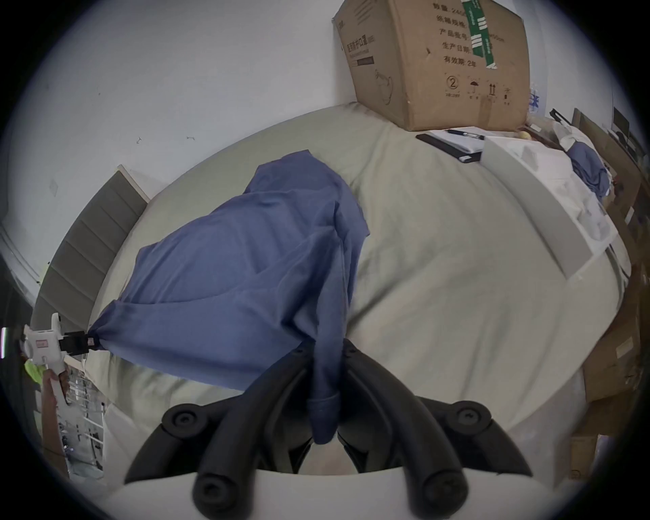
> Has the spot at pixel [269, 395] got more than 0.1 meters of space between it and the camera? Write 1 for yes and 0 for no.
0
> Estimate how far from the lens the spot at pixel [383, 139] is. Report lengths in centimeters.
38.9 centimeters
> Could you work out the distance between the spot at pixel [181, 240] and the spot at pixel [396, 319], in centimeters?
40.4 centimeters
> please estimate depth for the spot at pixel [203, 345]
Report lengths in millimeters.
193 millimeters
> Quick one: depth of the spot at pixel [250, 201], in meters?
0.326 meters
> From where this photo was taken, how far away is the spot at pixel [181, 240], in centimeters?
32.4 centimeters
